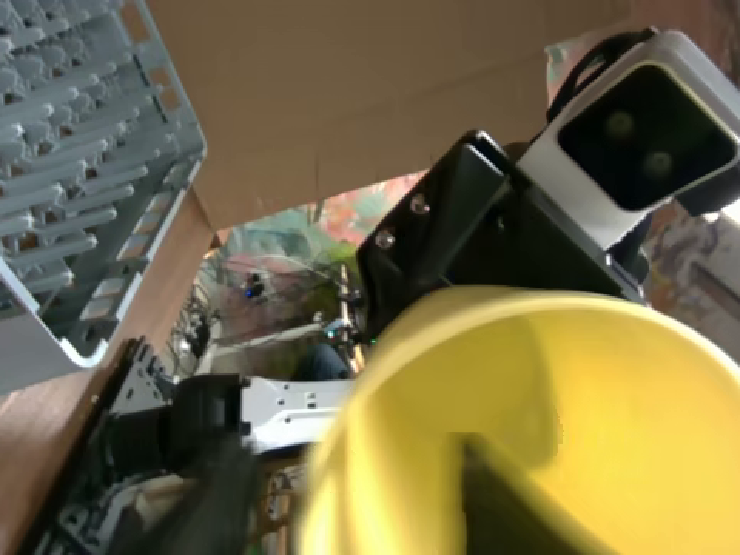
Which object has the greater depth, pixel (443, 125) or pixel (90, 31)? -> pixel (443, 125)
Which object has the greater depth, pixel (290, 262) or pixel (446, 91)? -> pixel (290, 262)
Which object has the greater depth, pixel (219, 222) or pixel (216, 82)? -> pixel (219, 222)
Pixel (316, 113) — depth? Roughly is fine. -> 865 millimeters
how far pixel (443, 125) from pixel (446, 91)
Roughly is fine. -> 58 millimeters
